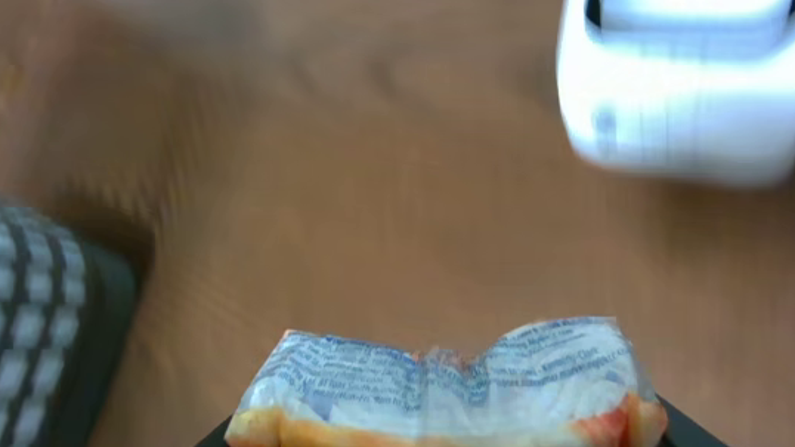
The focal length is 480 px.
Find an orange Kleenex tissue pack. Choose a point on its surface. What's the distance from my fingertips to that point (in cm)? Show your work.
Where the fingertips would meet: pixel (433, 411), depth ~ 9.5 cm
Orange Kleenex tissue pack: pixel (371, 424), depth ~ 6.5 cm
Ahead = object depth - fingertip depth = 6.5 - 9.5 = -3.0 cm
Right of the fingertips ~ -0.8 cm
Down from the fingertips ~ -0.9 cm
Total distance = sqrt(ahead**2 + right**2 + down**2) = sqrt((-3.0)**2 + (-0.8)**2 + (-0.9)**2) = 3.2 cm
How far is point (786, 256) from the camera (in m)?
0.192
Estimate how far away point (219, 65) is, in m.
0.405
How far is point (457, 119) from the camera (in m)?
0.281
